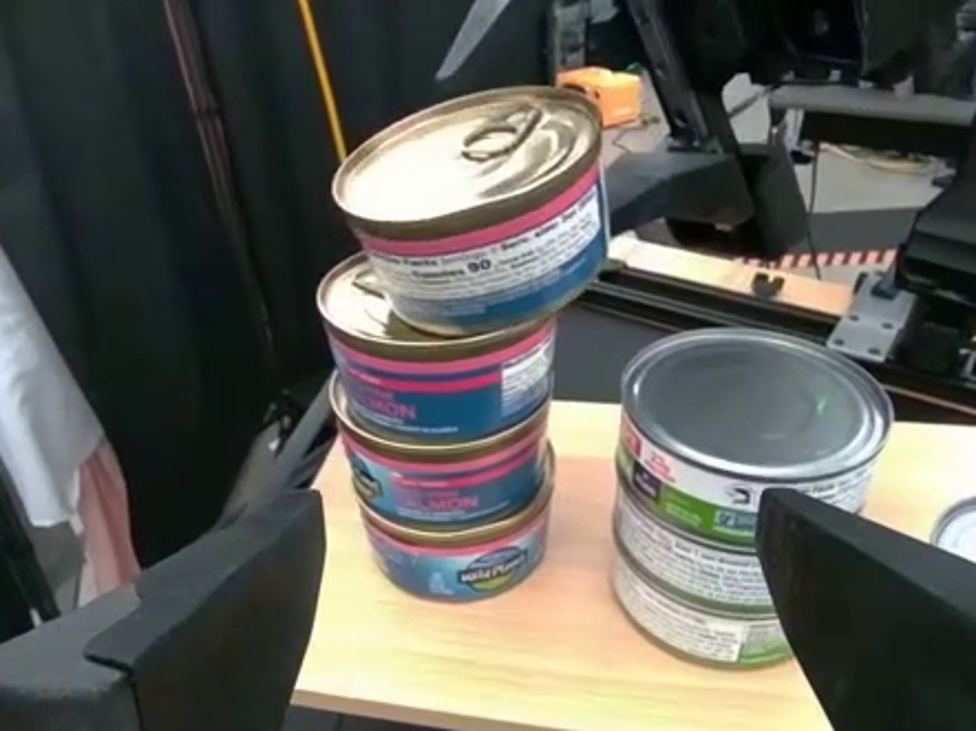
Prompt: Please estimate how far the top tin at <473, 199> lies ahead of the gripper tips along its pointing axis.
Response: I'd say 11.5 cm.

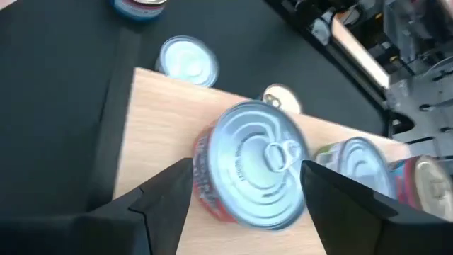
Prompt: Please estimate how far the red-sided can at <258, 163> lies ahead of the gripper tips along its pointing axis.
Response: I'd say 3.8 cm.

